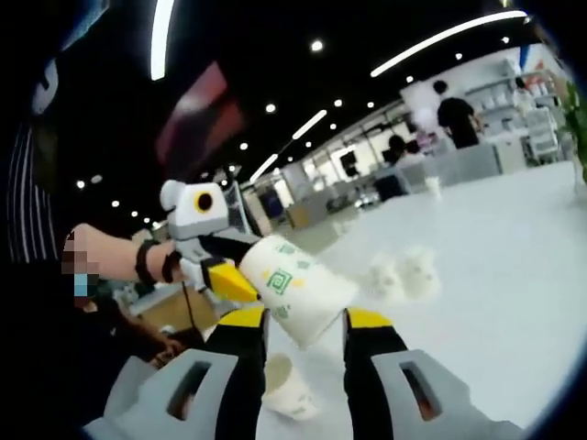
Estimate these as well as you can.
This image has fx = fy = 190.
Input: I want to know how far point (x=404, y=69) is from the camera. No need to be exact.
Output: about 280 centimeters
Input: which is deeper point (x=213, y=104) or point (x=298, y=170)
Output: point (x=298, y=170)
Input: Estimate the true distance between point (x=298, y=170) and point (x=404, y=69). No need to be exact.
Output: about 393 centimeters
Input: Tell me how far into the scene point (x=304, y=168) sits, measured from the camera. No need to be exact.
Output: about 534 centimeters
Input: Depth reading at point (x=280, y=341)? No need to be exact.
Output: about 36 centimeters
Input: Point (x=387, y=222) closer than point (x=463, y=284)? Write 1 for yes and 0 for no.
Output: 0
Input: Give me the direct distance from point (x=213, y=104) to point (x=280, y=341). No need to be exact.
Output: about 75 centimeters
